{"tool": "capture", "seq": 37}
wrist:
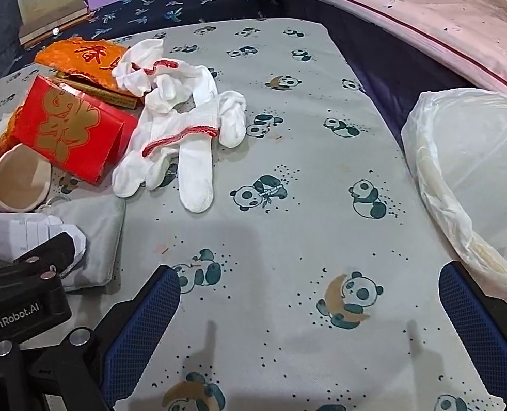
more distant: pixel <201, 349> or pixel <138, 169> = pixel <138, 169>
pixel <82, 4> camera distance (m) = 0.67
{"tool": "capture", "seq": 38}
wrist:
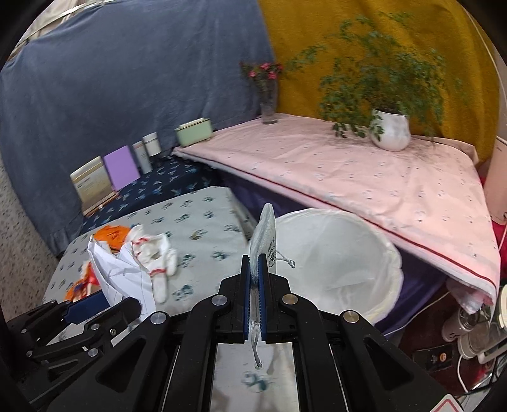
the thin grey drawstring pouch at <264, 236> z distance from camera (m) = 0.14
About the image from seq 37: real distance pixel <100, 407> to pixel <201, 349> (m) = 0.11
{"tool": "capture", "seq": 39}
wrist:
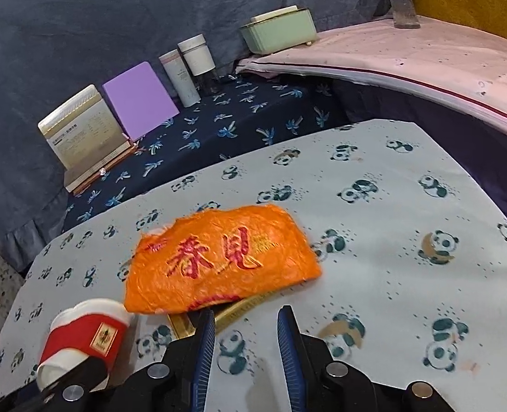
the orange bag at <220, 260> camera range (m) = 0.19
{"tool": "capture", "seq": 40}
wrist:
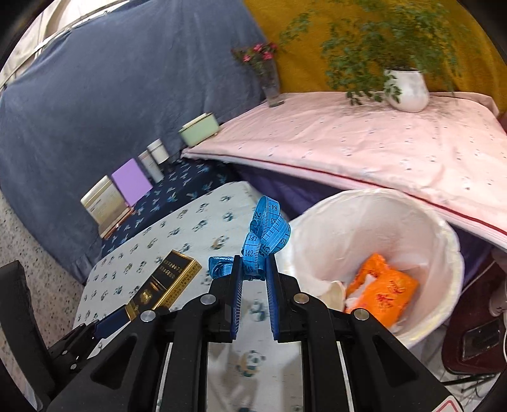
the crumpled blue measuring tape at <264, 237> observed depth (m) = 0.13
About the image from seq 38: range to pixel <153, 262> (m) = 0.33
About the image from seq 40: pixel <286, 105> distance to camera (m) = 0.90
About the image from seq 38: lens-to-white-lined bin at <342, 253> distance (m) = 0.40
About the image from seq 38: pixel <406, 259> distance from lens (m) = 0.30
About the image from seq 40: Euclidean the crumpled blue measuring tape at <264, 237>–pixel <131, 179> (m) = 1.05
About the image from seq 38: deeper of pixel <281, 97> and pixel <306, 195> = pixel <281, 97>
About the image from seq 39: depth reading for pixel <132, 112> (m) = 0.77
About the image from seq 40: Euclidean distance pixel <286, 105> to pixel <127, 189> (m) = 0.95
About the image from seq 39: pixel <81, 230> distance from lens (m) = 0.42
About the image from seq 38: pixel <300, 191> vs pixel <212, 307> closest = pixel <212, 307>
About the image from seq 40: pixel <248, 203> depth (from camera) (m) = 0.44
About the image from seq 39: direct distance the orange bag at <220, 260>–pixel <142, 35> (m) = 0.83
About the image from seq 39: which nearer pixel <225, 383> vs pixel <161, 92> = pixel <225, 383>
